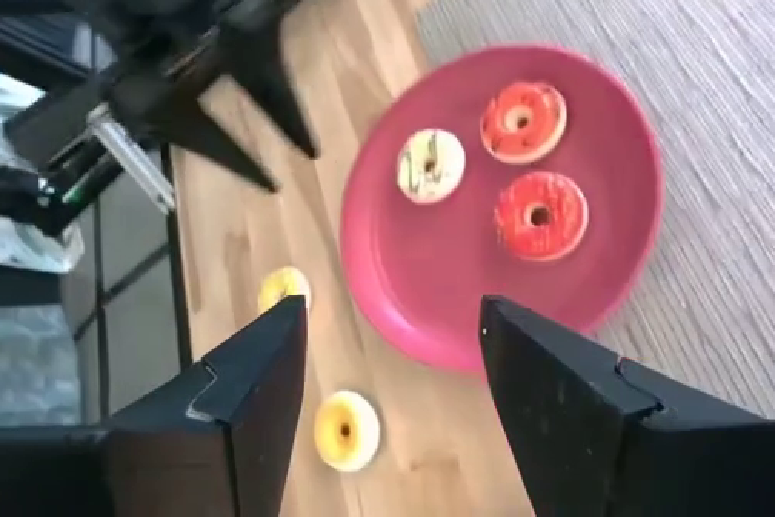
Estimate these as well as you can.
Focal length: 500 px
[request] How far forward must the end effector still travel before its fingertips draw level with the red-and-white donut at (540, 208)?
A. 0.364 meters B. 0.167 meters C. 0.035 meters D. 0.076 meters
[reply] B.
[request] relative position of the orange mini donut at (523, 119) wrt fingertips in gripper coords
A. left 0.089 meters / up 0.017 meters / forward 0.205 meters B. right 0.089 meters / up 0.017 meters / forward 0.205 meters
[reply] B.
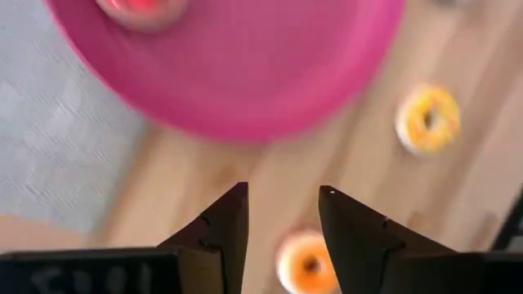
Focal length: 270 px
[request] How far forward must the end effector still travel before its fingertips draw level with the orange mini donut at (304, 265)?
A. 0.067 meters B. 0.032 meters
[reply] A.
